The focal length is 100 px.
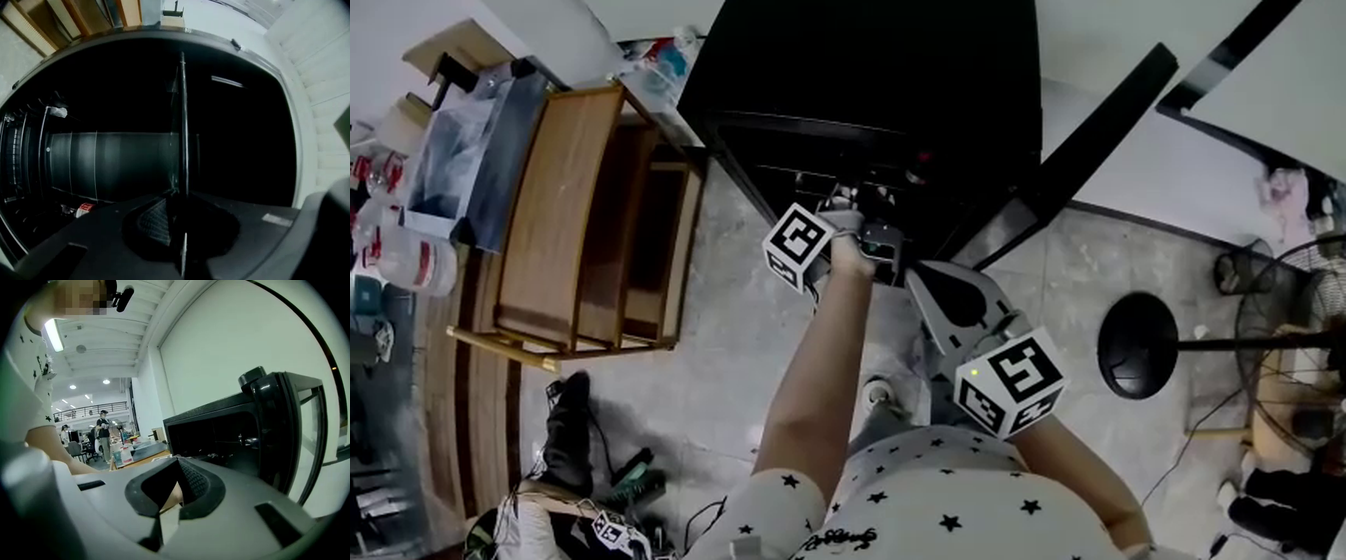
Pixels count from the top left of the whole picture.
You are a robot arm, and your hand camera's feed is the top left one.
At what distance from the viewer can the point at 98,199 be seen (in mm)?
274

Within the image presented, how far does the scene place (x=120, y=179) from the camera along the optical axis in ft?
0.986

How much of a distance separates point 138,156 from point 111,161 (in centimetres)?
10.4

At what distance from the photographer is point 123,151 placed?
0.316 m

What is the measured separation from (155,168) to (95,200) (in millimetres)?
282

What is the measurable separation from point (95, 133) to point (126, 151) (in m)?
0.147

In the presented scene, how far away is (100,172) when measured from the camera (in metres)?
0.293

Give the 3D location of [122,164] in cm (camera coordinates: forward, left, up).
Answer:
(30.9, 18.6, -8.8)

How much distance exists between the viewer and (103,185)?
0.287 m

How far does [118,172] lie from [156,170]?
137 mm

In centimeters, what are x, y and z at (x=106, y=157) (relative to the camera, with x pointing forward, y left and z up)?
(30.4, 25.1, -6.2)

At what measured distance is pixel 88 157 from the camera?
29.2cm

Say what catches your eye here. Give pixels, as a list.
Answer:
- thin shelf (182, 139)

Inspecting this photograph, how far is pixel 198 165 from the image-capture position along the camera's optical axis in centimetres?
35.0

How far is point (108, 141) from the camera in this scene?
0.313 metres
